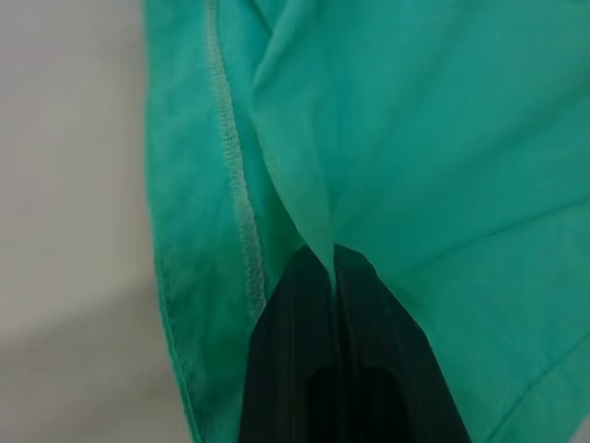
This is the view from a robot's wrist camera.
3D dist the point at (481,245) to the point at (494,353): 3.2 cm.
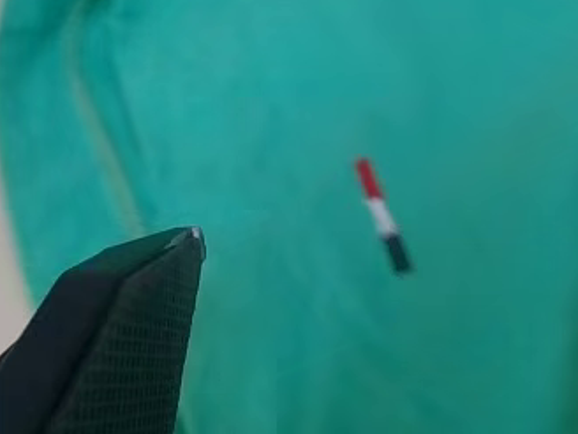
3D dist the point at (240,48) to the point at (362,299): 8.1 cm.
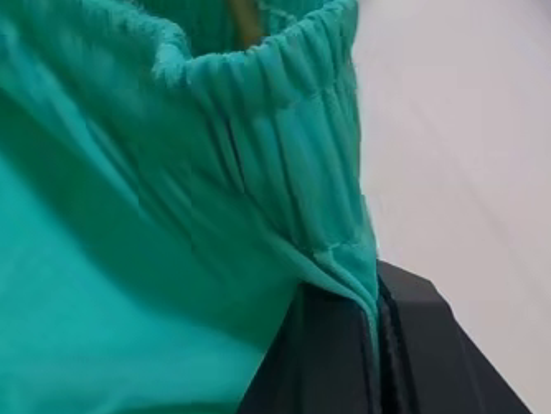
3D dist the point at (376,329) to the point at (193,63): 3.6 cm.
